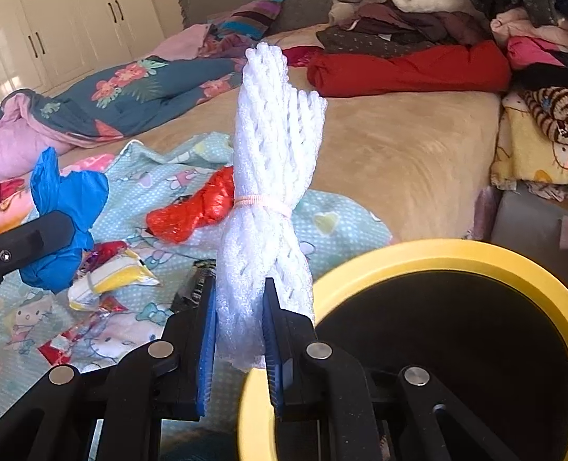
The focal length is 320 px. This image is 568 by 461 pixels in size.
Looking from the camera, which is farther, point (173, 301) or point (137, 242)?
point (137, 242)

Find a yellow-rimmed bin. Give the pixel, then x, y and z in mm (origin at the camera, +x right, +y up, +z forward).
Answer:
(504, 268), at (192, -35, 230)

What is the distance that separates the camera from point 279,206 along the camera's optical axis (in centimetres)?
13.8

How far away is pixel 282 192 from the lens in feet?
0.46

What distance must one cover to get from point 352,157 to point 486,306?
30.6 cm

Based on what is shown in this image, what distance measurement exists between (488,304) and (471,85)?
1.911 feet

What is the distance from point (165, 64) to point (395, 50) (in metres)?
0.74

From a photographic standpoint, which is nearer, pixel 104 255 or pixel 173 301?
pixel 173 301

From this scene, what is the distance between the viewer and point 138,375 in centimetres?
6.7

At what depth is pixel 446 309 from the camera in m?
0.26

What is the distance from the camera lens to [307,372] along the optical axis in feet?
0.26

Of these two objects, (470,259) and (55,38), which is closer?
(470,259)

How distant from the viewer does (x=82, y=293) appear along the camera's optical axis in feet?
0.97

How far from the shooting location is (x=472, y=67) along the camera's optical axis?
0.57 m

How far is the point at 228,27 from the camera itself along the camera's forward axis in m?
1.41

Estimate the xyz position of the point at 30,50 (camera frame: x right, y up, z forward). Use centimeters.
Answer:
(-206.2, 149.2, 172.9)

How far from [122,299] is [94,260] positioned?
0.06 m

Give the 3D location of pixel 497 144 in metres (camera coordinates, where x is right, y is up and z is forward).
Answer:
(0.513, 0.188, 0.618)
